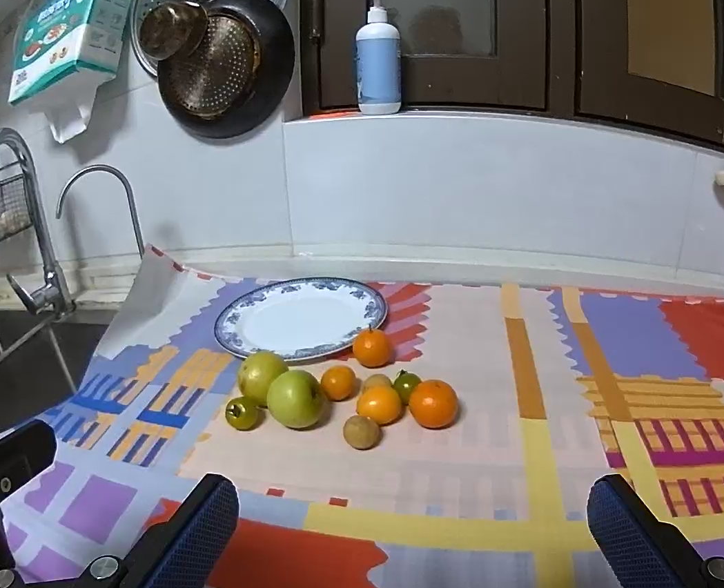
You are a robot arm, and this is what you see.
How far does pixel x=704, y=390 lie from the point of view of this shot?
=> I'd estimate 340 mm.
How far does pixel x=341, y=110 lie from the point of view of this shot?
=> I'd estimate 600 mm.
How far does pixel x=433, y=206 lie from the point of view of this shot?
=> I'd estimate 572 mm.
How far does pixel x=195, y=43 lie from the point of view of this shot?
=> I'd estimate 484 mm.
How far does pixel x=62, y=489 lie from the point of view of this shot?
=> I'd estimate 284 mm.
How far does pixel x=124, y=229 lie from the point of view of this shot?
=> I'd estimate 704 mm.
